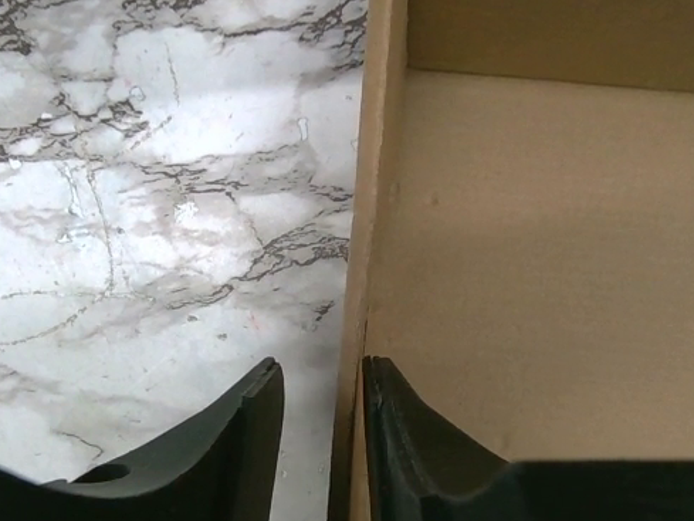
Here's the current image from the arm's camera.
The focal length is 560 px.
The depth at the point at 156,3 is 17.6 cm.
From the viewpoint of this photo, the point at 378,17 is 11.6 cm away.
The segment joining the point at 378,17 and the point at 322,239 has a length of 7.4 cm.
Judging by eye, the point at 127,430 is 17.3 cm from the camera.
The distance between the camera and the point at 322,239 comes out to 17.5 cm.
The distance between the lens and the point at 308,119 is 17.6 cm.
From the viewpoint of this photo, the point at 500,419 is 17.2 cm away.
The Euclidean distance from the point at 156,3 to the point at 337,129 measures 6.7 cm.
